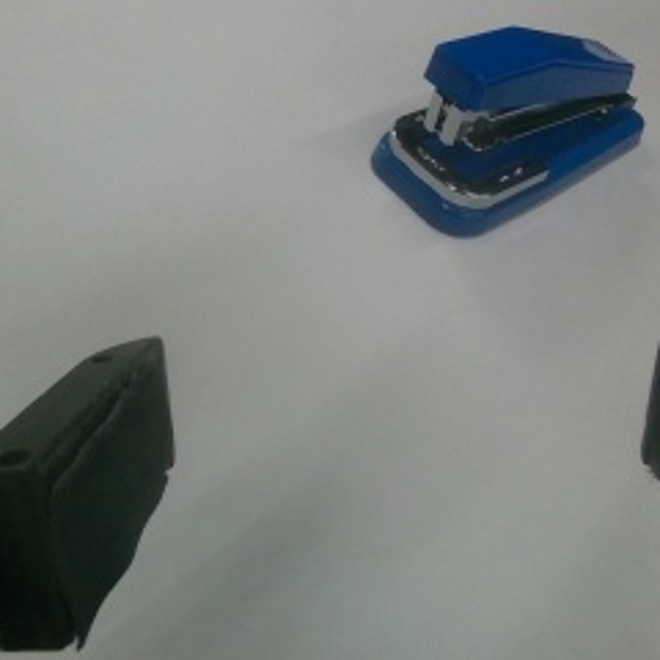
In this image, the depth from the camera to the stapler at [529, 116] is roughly 23 cm.
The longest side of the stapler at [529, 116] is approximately 11 cm.
